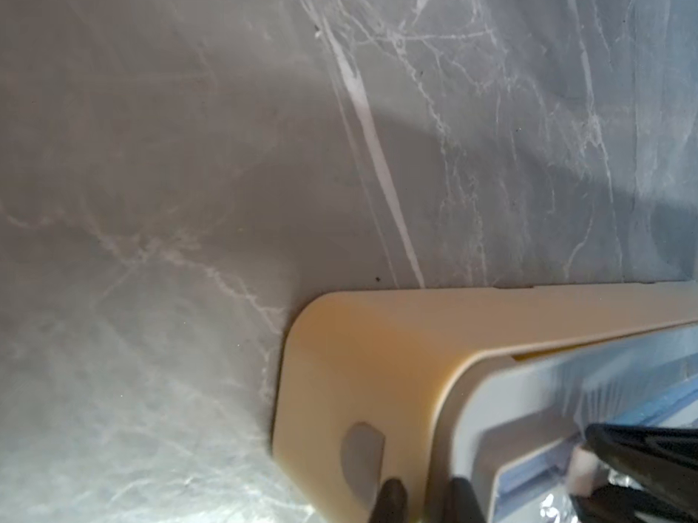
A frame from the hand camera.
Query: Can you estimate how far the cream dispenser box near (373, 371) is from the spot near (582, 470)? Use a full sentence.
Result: Taking depth into account, the spot near (582, 470) and the cream dispenser box near (373, 371) are 6.2 centimetres apart.
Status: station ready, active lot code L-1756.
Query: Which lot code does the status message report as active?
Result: The active lot code is L-1756.
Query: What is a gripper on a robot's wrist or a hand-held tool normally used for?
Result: It is normally used for grasping, holding and moving objects.
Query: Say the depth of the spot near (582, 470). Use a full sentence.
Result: The z-distance from the camera to the spot near (582, 470) is 12.4 centimetres.
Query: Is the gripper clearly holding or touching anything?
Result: Dark finger-like parts are close to the cream and white object at the bottom, but it isn't clear whether they are holding or touching it.
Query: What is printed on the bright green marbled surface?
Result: The marbled surface is grey, not green.
